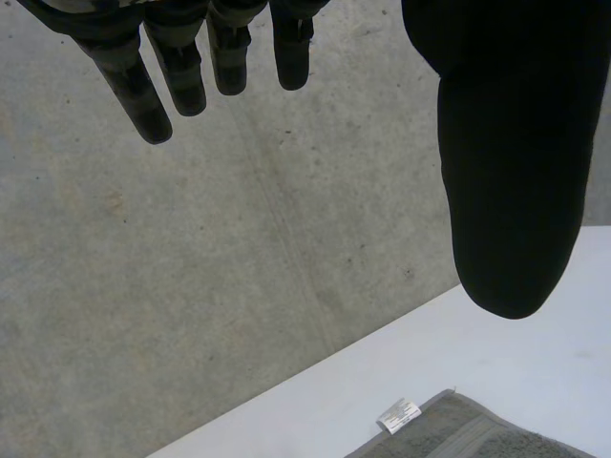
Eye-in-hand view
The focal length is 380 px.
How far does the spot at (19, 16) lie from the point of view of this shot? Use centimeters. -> roughly 57.2 centimeters
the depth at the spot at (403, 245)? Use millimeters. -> roughly 776 millimeters
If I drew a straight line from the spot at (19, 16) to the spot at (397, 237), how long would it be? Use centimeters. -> roughly 74.2 centimeters
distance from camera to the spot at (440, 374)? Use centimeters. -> roughly 52.4 centimeters
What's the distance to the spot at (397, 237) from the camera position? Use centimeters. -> roughly 77.2 centimeters
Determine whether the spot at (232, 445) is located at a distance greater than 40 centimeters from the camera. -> yes
